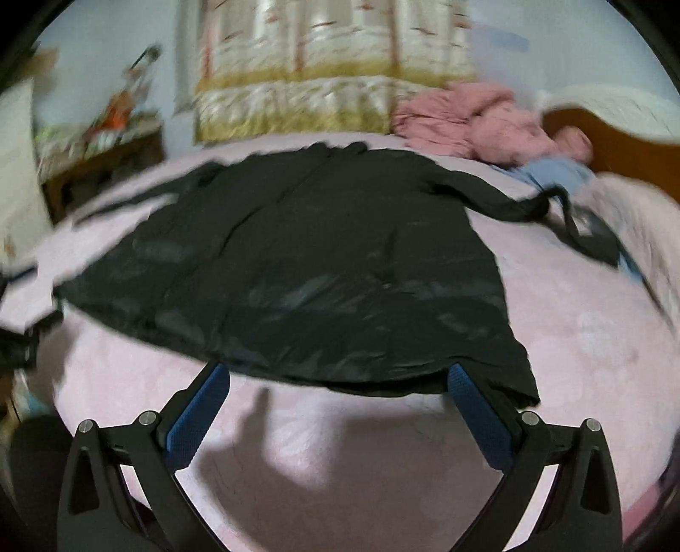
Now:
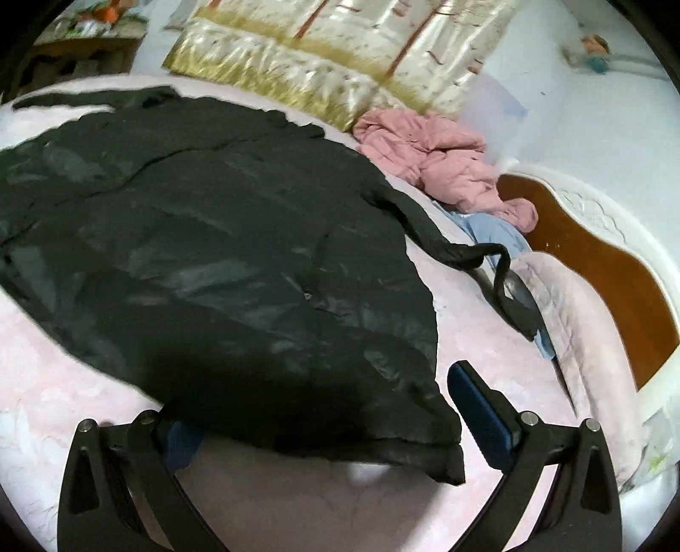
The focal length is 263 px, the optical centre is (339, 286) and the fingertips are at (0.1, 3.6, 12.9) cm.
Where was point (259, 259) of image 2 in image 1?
[339, 270]
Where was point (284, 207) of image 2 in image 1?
[353, 224]
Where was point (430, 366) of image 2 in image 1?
[502, 314]
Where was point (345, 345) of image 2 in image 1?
[420, 313]
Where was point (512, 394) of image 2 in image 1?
[596, 325]
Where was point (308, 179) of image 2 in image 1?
[366, 193]
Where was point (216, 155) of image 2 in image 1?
[283, 203]
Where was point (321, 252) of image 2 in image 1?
[390, 250]
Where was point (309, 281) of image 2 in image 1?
[385, 274]
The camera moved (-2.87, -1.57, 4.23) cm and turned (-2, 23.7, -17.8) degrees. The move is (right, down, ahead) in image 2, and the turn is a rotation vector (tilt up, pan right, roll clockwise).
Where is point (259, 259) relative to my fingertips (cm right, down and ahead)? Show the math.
In image 1: (339, 270)
Lens distortion: too large to triangulate
Depth ≈ 13.7 cm
Right of the camera ≈ -4.3 cm
Down from the camera ≈ -1.5 cm
Offset = (right, down, depth) - fingertips = (-4.3, -1.5, 13.7) - (0.1, 3.6, 12.9) = (-4.4, -5.1, 0.8) cm
Would closing now pinch that exact spot? no
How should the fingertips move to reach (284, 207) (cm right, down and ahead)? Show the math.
In image 1: (353, 224)
Lens distortion: too large to triangulate
Depth ≈ 21.5 cm
Right of the camera ≈ -4.7 cm
Down from the camera ≈ -6.8 cm
Offset = (right, down, depth) - fingertips = (-4.7, -6.8, 21.5) - (0.1, 3.6, 12.9) = (-4.8, -10.4, 8.6) cm
Would closing now pinch that exact spot? no
